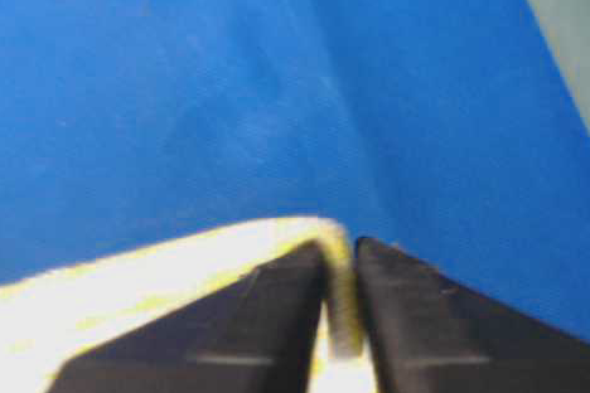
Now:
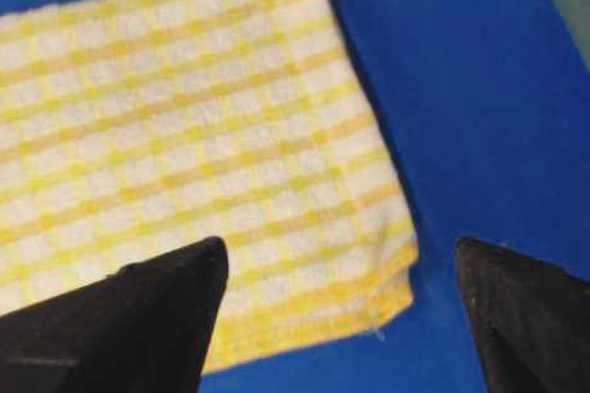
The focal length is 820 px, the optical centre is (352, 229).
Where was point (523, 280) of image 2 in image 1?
on the gripper
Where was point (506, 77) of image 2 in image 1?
[522, 196]
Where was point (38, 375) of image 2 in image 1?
on the gripper
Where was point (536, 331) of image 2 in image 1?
on the gripper
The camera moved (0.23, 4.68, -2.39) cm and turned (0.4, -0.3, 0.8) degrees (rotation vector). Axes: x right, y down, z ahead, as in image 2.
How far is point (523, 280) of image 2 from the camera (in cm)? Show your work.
In image 1: it moves with the camera, so can't triangulate
Depth ≈ 12.0 cm
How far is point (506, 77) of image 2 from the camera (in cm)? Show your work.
In image 1: (522, 196)
Lens distortion: small
With the camera's turn undone = (522, 196) rotated by (-0.4, 0.3, -0.8) degrees = (526, 199)
Parallax in y = 199 - 77 = 122 px
Pixels from centre = 199 - 229 = -30 px
Depth = (focal length × move down - pixels from centre × move ahead) / parallax = (820 × 4.68 - (-30) × (-2.39)) / 122 = (3837.6 - 71.7) / 122 = 3765.9 / 122 = 30.9 cm
